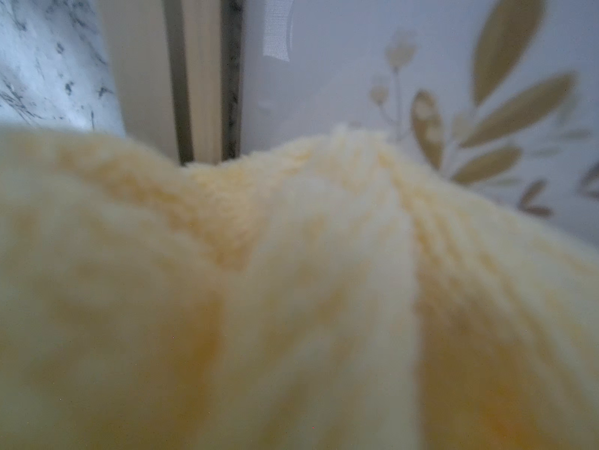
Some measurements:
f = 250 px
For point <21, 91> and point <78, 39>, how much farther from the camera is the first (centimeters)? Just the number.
2.2

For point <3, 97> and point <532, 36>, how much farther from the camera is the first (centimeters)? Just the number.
6.8

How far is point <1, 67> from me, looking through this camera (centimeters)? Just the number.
10.7

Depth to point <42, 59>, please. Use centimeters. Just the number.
9.9

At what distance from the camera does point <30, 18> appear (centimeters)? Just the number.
9.2

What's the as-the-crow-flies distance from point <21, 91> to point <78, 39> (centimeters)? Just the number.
5.0

